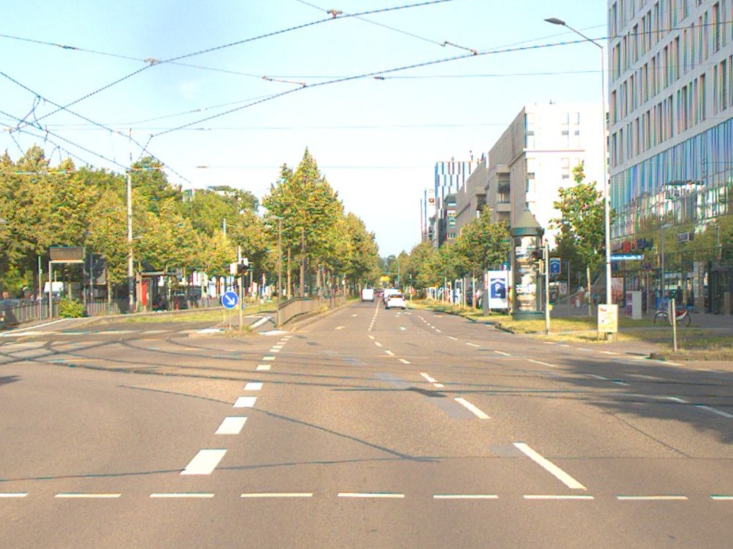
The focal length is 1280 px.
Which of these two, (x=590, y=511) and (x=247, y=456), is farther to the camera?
(x=247, y=456)

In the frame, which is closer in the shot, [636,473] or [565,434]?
[636,473]

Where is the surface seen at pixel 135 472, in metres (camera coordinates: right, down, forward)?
(-1.93, 1.59, 10.74)

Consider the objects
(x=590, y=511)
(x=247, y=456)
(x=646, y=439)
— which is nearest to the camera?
(x=590, y=511)

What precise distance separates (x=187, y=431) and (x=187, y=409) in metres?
2.53

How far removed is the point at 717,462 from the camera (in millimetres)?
11189

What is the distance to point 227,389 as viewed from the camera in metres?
19.4

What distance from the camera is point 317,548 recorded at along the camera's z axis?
7.54 m

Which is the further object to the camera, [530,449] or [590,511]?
[530,449]

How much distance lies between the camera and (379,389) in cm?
1920

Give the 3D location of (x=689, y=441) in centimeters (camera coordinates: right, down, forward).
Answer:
(323, 159, 1264)

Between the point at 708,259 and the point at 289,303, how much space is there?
3117cm

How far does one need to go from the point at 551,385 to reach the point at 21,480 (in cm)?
1131

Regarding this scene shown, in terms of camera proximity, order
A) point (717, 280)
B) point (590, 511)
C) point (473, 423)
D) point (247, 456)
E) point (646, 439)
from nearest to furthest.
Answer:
1. point (590, 511)
2. point (247, 456)
3. point (646, 439)
4. point (473, 423)
5. point (717, 280)

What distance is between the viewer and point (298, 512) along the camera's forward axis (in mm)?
8700

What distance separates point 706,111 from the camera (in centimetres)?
7732

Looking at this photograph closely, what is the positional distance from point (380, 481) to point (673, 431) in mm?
4542

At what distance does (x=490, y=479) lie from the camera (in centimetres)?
1021

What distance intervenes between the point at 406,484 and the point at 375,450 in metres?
2.15

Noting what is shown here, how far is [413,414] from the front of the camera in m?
15.3

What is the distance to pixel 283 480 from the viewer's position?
1016 centimetres

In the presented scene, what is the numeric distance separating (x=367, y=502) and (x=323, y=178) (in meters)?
68.2

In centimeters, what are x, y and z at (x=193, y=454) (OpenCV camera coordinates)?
(-159, 158, 1174)
